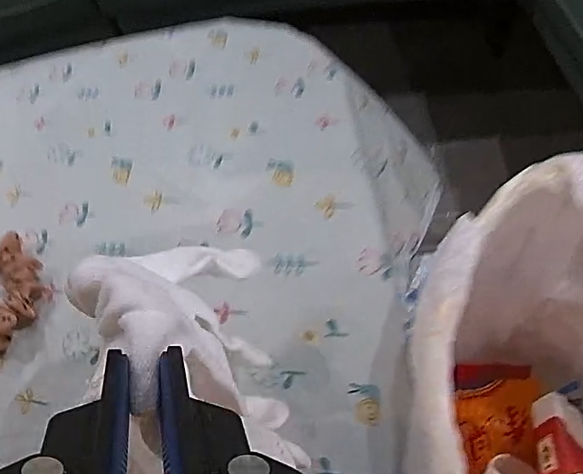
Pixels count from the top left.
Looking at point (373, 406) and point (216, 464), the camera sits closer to point (216, 464).
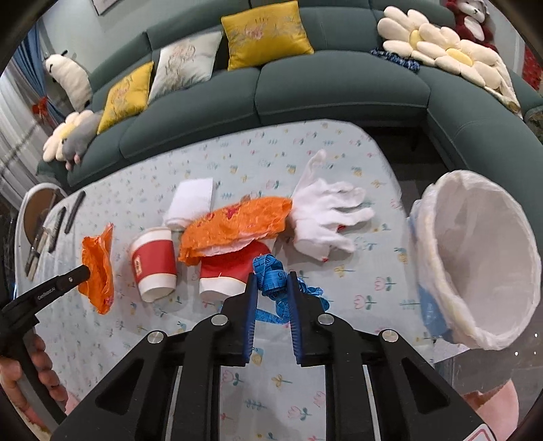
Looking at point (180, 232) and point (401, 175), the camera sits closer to point (180, 232).
